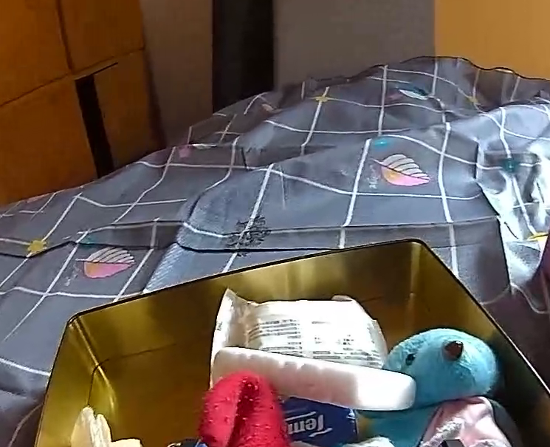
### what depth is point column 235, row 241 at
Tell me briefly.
The depth of point column 235, row 241 is 0.473 m.

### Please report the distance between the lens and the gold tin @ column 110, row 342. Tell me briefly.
Measured from the camera, the gold tin @ column 110, row 342 is 0.329 m away.

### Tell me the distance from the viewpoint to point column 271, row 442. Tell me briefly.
The z-distance from the camera to point column 271, row 442 is 0.174 m.

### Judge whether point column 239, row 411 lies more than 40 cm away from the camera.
nope

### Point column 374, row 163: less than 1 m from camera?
yep

